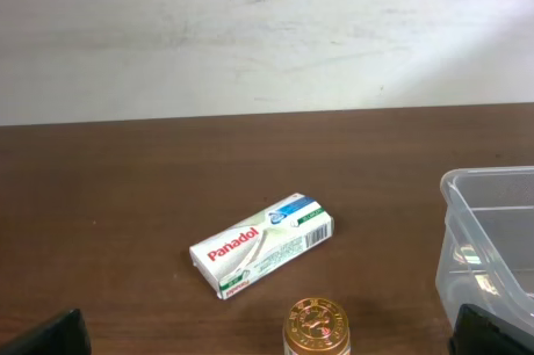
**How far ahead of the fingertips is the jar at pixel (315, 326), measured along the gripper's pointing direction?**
9.5 centimetres forward.

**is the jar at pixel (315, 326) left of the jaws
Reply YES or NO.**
NO

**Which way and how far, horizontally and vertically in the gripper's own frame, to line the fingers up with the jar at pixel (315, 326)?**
2.5 centimetres right, then 9.7 centimetres down.

